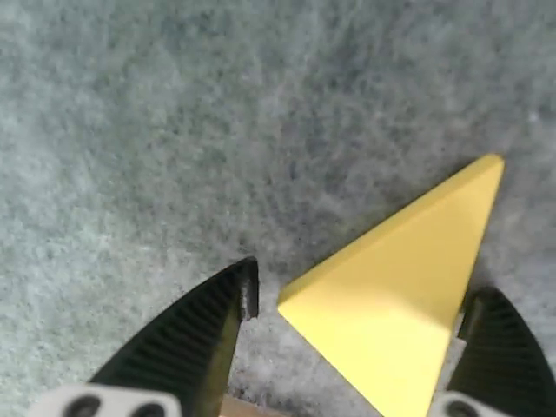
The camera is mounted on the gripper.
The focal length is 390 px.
1. Tell which is farther away: the surface at 344,330 or the surface at 325,19.
The surface at 344,330 is the farther one.
2. distance the yellow triangle seen at 400,270 and the surface at 334,377
Somewhere around 5.2 cm.
3. If I'm looking through this camera, how far away is the yellow triangle seen at 400,270?
Roughly 10.4 cm.
